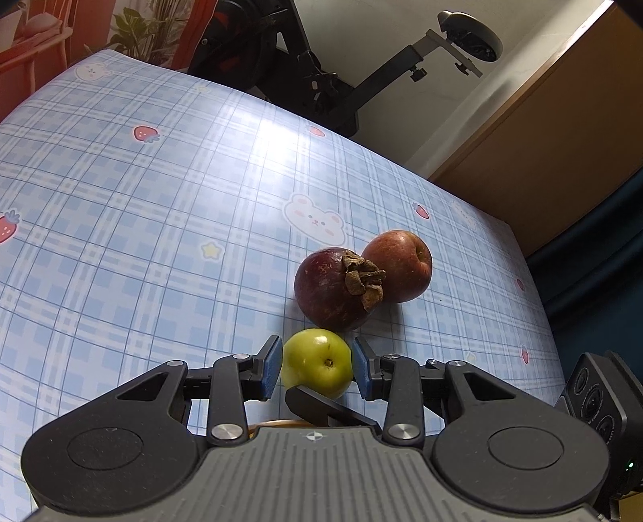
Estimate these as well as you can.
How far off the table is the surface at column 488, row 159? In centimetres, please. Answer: Its height is 7.5 cm.
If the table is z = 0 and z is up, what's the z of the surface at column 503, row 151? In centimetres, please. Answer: Its height is 11.3 cm.
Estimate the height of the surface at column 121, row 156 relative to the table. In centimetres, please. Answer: It's 0.0 cm up.
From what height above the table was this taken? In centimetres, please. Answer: It's 18.5 cm up.
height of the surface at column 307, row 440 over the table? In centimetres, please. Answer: It's 12.3 cm up.
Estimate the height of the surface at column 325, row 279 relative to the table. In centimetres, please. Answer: Its height is 4.4 cm.
